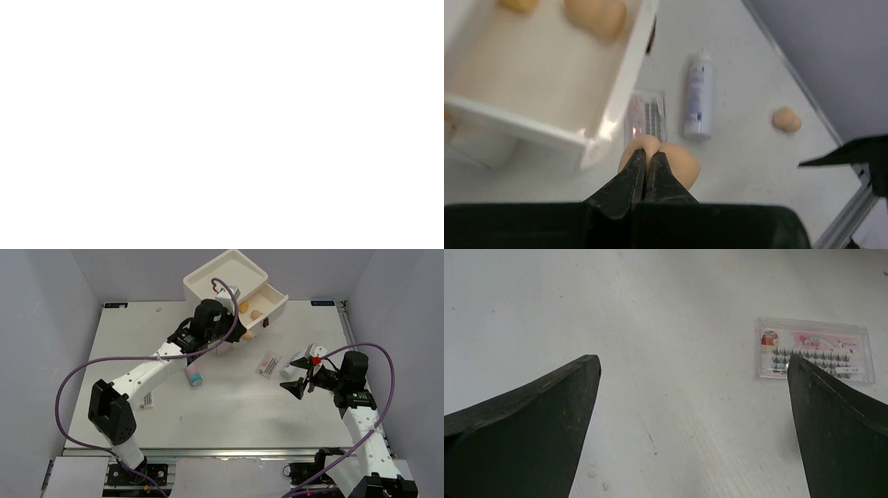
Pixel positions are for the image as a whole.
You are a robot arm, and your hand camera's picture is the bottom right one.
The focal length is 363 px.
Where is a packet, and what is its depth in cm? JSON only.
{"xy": [811, 349], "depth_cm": 37.3}
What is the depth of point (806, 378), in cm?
12.6
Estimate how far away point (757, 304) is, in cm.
39.1
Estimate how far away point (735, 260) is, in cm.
41.3
